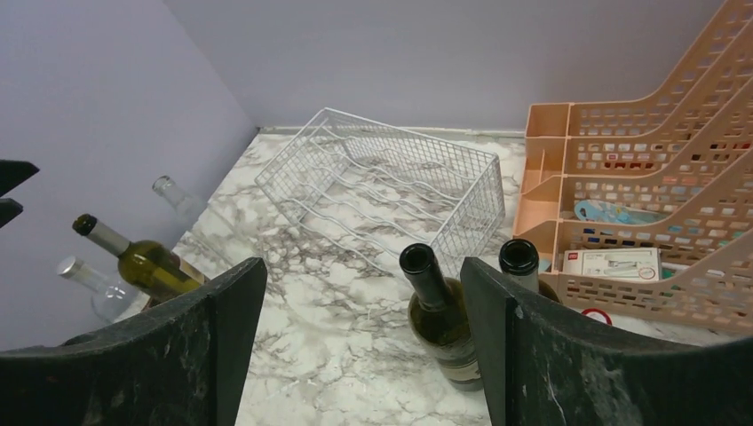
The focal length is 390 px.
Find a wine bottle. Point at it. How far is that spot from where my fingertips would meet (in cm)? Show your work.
Where the fingertips would meet: pixel (365, 264), depth ≈ 14.9 cm
Wine bottle: pixel (114, 295), depth ≈ 61.7 cm
Forward = object depth − fingertip depth = 61.7 − 14.9 = 46.8 cm
Right of the fingertips ≈ -42.3 cm
Down from the fingertips ≈ 11.0 cm
Straight-line distance = √(forward² + right² + down²) = √(46.8² + (-42.3)² + 11.0²) = 64.0 cm
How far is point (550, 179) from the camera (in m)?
0.569
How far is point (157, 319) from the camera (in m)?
0.086
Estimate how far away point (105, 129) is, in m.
0.768
